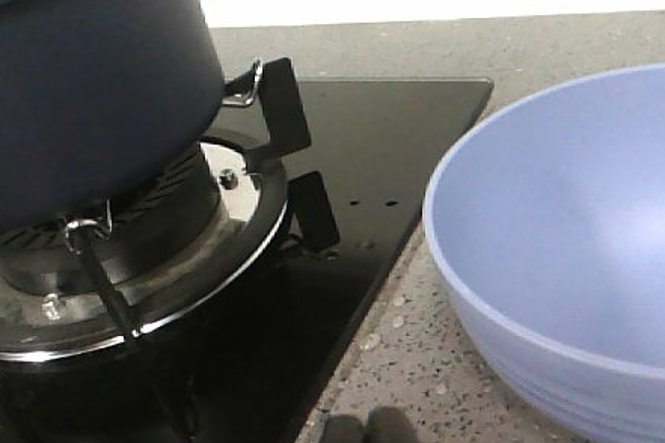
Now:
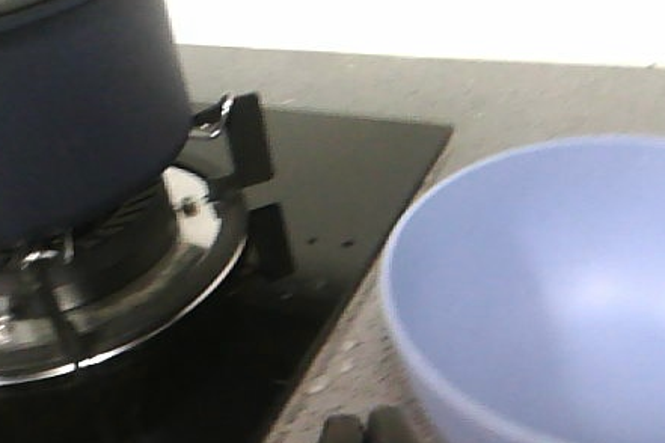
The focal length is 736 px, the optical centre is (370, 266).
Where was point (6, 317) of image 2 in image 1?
[56, 294]
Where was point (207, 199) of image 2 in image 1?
[245, 171]
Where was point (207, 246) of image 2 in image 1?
[249, 215]
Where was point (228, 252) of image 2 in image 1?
[270, 219]
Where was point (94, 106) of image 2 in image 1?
[126, 69]
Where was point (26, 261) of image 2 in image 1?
[66, 233]
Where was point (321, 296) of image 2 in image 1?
[368, 255]
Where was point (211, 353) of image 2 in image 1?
[260, 318]
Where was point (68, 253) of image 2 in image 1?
[108, 225]
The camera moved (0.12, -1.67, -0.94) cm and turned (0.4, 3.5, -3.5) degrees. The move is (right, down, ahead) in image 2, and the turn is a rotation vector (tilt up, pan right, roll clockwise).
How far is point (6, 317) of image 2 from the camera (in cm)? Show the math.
In image 1: (56, 294)
Lens distortion: small
With the camera's turn undone = (56, 294) rotated by (-0.4, -3.5, 3.5) degrees = (0, 279)
Shift in y = 279 - 317 = -38 px
Pixels from centre = 279 - 266 = 13 px
Depth = (focal length * move down - pixels from centre * move ahead) / shift = (736 * (-1.67) - 13 * (-0.94)) / (-38) = (-1229.12 - (-12.22)) / (-38) = -1216.9 / (-38) = 32.0 cm
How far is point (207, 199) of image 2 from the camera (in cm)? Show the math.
In image 1: (245, 171)
Lens distortion: small
With the camera's turn undone = (245, 171) rotated by (-0.4, -3.5, 3.5) degrees = (204, 166)
Shift in y = 166 - 199 = -33 px
Pixels from centre = 166 - 266 = -100 px
Depth = (focal length * move down - pixels from centre * move ahead) / shift = (736 * (-1.67) - (-100) * (-0.94)) / (-33) = (-1229.12 - 94) / (-33) = -1323.12 / (-33) = 40.1 cm
